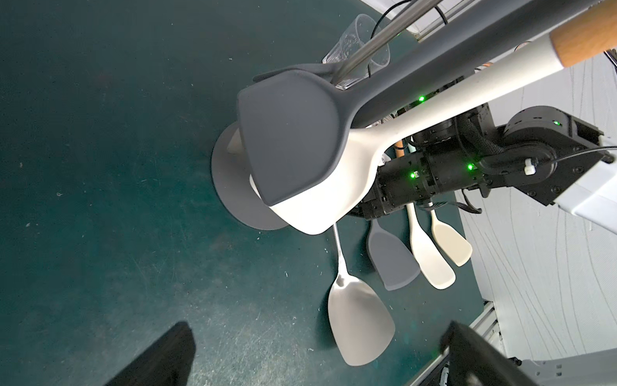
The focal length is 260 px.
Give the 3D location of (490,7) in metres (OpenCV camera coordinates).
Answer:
(0.079, -0.075, 0.108)

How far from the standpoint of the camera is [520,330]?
2.027 feet

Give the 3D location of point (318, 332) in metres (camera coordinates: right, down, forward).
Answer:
(0.013, 0.168, 0.342)

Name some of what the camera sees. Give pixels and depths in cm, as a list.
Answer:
- steel spatula (359,320): 35.8 cm
- grey spatula (291,146): 20.1 cm

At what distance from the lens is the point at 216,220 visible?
293 millimetres

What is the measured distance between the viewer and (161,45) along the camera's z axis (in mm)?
294

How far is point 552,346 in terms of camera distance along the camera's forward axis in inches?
22.50

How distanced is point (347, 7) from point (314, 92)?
45.8 centimetres

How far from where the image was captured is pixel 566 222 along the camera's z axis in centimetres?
53.9

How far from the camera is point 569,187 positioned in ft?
0.686

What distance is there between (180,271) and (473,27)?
286 mm

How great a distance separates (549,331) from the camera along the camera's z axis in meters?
0.574

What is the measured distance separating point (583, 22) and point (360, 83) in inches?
4.15

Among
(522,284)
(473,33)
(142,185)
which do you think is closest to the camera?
(473,33)

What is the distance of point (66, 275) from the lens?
0.707 ft

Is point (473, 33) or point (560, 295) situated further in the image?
point (560, 295)

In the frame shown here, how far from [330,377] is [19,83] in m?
0.419

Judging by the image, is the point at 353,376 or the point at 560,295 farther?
the point at 560,295
